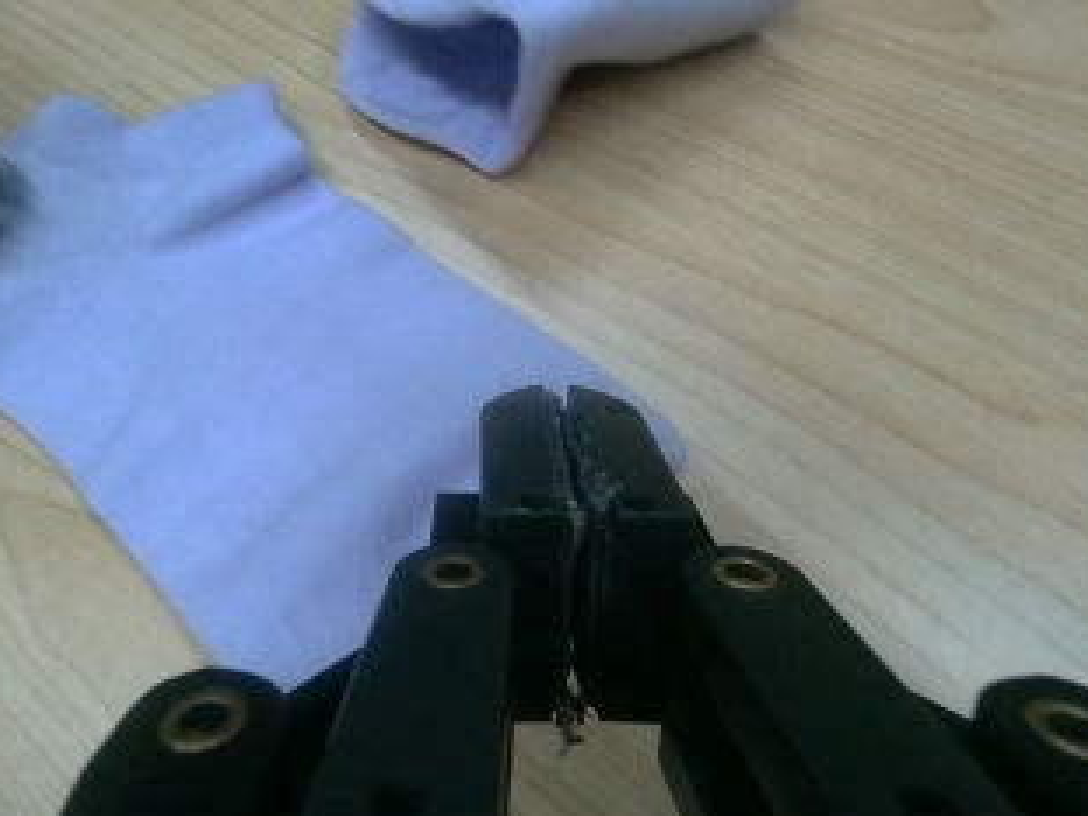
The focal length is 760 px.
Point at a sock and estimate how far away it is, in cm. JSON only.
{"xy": [204, 323], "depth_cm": 15.7}
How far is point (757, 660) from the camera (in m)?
0.060
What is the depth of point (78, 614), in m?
0.136
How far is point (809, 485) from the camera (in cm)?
13.6
